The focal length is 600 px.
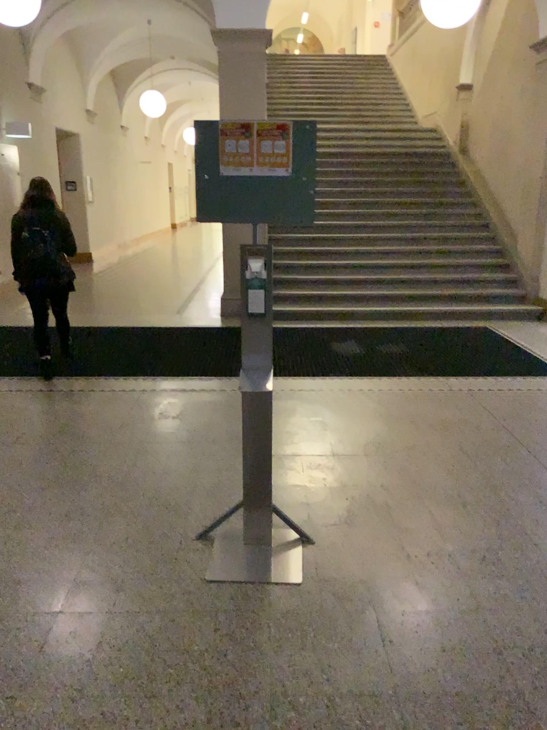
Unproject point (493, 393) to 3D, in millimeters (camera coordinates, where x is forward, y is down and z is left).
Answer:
(4824, 292, -1762)

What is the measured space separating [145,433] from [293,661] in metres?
2.20

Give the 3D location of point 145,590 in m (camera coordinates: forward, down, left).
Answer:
(2.41, 0.93, 0.51)

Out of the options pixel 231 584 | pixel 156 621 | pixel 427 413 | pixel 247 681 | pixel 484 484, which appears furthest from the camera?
pixel 427 413

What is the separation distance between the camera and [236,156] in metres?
2.49

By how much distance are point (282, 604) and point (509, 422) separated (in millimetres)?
2526

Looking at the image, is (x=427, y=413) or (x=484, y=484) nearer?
(x=484, y=484)

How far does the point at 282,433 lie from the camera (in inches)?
158

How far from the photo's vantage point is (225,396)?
4.70 metres

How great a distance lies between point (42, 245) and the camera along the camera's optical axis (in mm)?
4738

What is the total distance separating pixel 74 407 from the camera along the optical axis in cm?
442

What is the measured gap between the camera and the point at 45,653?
2.08 meters

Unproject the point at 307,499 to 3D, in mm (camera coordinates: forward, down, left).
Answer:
(3152, 741, -184)

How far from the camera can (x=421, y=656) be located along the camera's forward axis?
2082 millimetres

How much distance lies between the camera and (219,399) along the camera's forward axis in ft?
15.2

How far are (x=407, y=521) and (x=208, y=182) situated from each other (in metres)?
1.83

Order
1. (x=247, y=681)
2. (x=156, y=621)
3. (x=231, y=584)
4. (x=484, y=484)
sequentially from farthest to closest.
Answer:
(x=484, y=484), (x=231, y=584), (x=156, y=621), (x=247, y=681)

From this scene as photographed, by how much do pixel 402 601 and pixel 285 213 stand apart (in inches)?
63.6

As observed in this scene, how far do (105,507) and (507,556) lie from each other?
192 centimetres

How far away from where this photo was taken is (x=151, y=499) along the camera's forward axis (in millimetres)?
3141

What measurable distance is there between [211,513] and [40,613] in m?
0.95

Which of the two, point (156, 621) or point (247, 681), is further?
point (156, 621)
